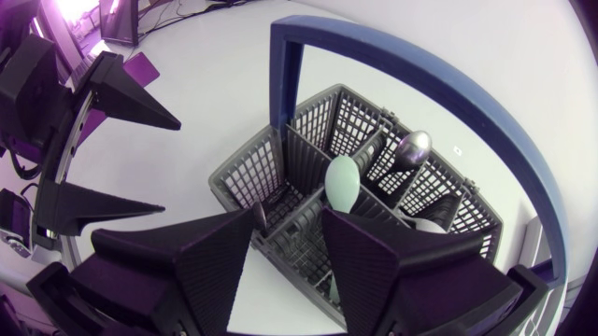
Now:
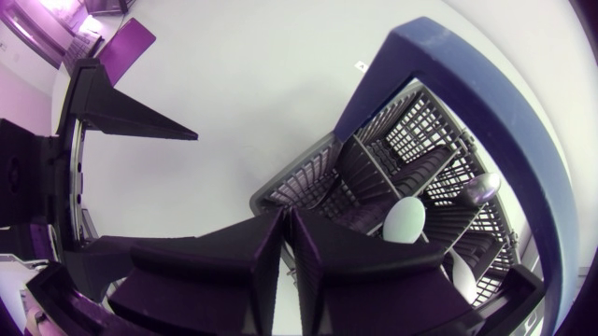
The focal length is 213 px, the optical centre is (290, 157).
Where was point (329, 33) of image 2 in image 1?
[309, 84]
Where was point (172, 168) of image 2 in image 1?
[157, 188]
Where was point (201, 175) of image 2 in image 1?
[182, 197]
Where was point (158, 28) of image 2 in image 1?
[162, 67]
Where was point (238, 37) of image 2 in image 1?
[231, 83]
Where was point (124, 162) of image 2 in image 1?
[114, 178]
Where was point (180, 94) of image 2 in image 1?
hidden
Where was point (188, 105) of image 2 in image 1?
[179, 136]
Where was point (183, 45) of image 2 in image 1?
[183, 84]
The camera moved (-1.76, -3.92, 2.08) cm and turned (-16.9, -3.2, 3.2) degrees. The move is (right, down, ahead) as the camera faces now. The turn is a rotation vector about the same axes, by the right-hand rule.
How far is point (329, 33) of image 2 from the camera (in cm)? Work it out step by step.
In image 1: (309, 84)
Lens distortion: too large to triangulate
Estimated depth ≈ 29.0 cm
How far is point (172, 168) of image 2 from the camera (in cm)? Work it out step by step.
In image 1: (157, 188)
Lens distortion: too large to triangulate
Estimated depth ≈ 25.6 cm
